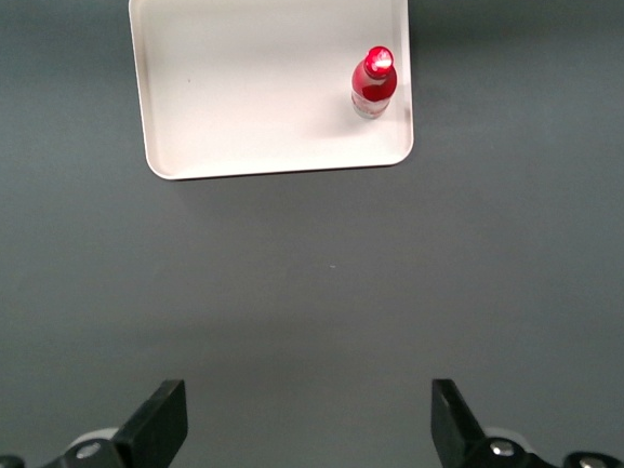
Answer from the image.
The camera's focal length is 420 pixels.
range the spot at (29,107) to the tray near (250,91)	32.2 centimetres
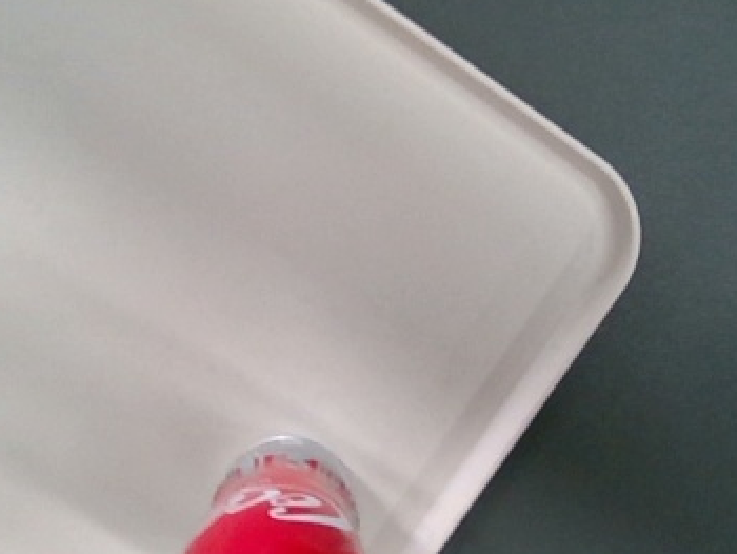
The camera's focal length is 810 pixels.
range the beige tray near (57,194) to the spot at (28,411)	8.4 centimetres
